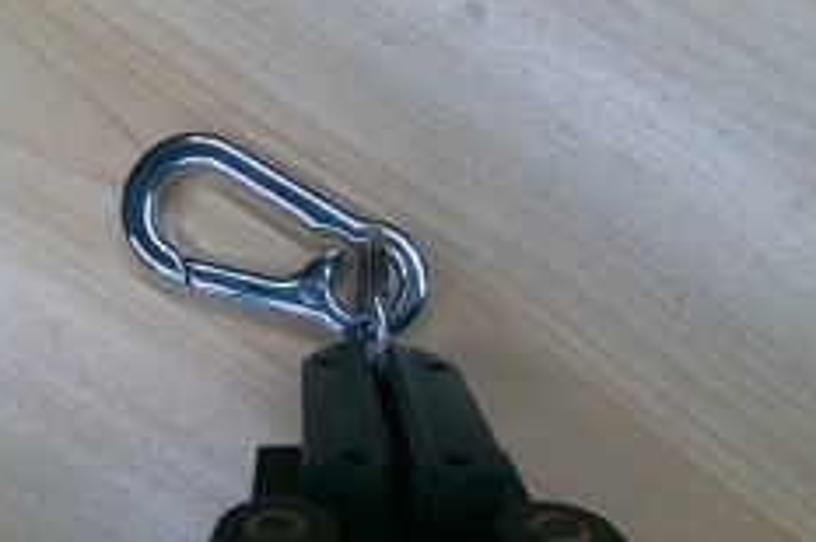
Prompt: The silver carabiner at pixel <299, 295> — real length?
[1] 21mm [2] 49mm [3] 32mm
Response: [2]

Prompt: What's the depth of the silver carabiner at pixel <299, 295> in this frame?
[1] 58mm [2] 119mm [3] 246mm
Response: [2]

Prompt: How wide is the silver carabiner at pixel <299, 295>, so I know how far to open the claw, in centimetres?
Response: 2.0cm

